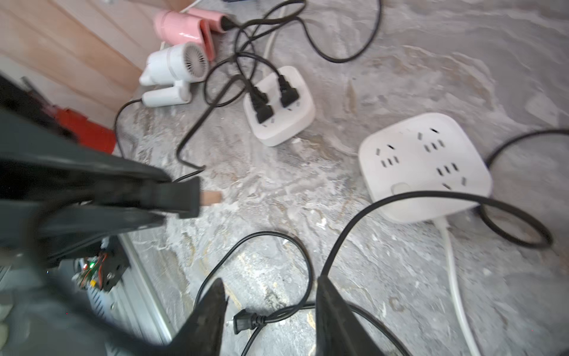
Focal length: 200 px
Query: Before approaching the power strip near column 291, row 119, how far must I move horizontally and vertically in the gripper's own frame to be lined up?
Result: Right 2.3 cm; up 3.0 cm
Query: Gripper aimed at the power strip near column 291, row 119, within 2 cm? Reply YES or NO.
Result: NO
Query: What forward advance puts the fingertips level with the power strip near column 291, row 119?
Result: Approx. 21.7 cm
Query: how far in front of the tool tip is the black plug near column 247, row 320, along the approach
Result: Approx. 8.1 cm
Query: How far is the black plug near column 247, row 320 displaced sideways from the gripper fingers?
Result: Left 3.2 cm
